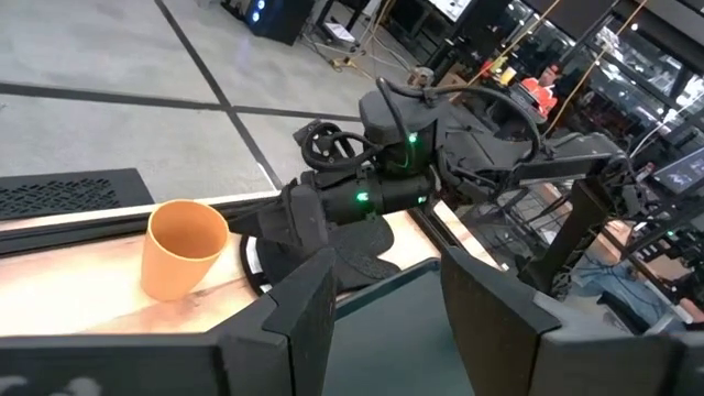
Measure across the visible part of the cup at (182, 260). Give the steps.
Real span ≈ 11.1 cm
Opposite edges: (175, 300), (194, 201)
Apparent span = √((194 − 175)² + (300 − 201)²) = 101 px
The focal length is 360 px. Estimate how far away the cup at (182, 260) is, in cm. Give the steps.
Distance = focal length × real span ÷ apparent span = 360 × 11.1 ÷ 101 = 39.6 cm
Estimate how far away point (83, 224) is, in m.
0.388
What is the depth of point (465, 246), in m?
0.875
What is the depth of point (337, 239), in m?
0.616
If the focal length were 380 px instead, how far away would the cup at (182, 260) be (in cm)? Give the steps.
Distance = focal length × real span ÷ apparent span = 380 × 11.1 ÷ 101 = 41.8 cm
